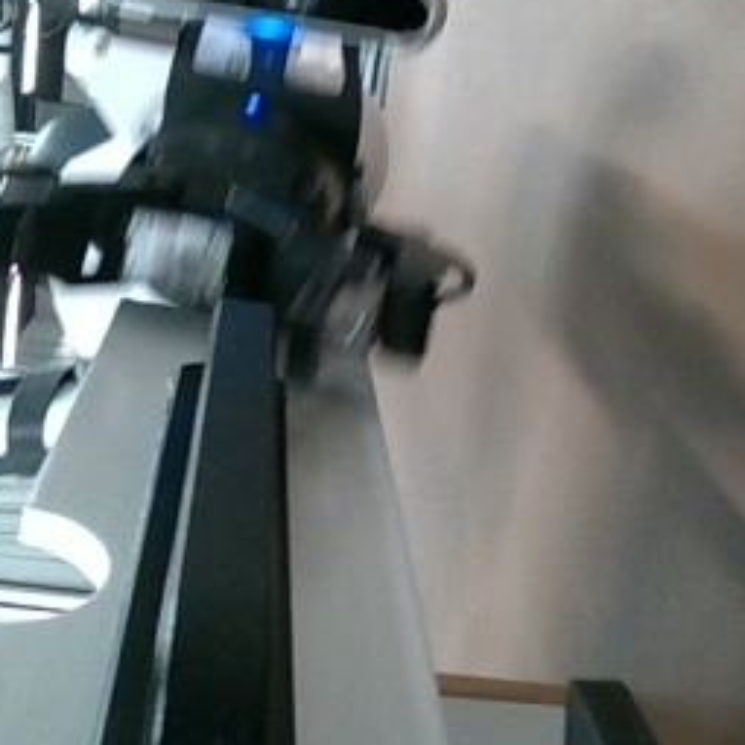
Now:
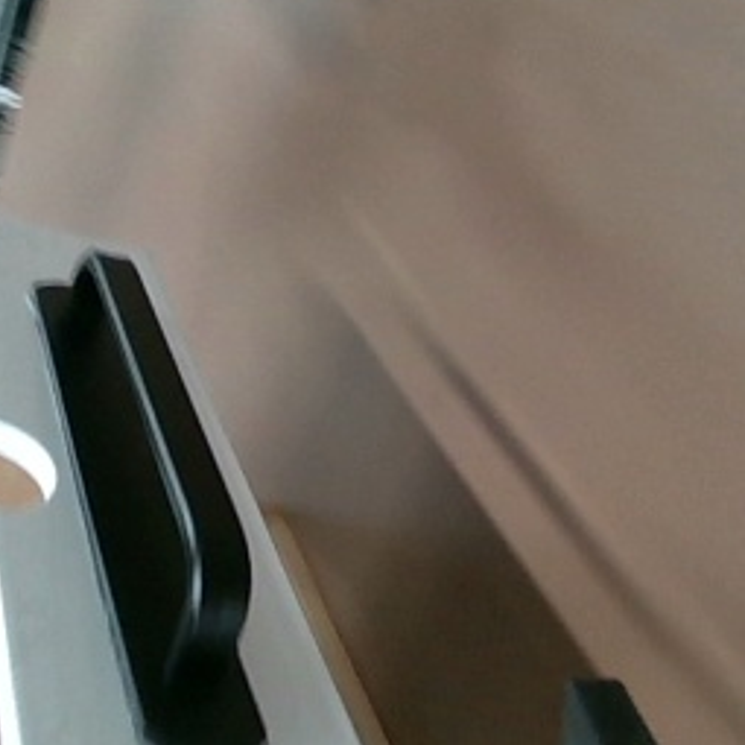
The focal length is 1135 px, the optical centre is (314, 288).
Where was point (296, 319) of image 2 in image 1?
[605, 442]
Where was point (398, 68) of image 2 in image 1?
[686, 95]
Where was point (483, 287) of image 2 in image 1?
out of view
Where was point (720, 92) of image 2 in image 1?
out of view
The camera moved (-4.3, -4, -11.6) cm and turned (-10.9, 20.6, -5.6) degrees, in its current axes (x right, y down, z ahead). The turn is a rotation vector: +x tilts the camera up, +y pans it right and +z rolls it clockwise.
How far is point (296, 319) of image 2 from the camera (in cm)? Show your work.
In image 1: (605, 442)
Lens distortion: small
With the camera's turn undone = (605, 442) rotated by (10.9, -20.6, 5.6) degrees = (184, 229)
Shift in x = 184 - 296 = -112 px
Pixels from centre = 184 - 314 = -130 px
Depth = (focal length * move right - pixels from centre * move ahead) / shift = (1135 * (-4.3) - (-130) * (-11.6)) / (-112) = (-4880.5 - 1508) / (-112) = -6388.5 / (-112) = 57.0 cm
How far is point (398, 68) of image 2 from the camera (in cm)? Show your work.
In image 1: (686, 95)
Lens distortion: small
With the camera's turn undone = (686, 95) rotated by (10.9, -20.6, 5.6) degrees = (300, -104)
Shift in y = -104 - 68 = -172 px
Pixels from centre = -104 - 288 = -392 px
Depth = (focal length * move down - pixels from centre * move ahead) / shift = (1135 * (-4) - (-392) * (-11.6)) / (-172) = (-4540 - 4547.2) / (-172) = -9087.2 / (-172) = 52.8 cm
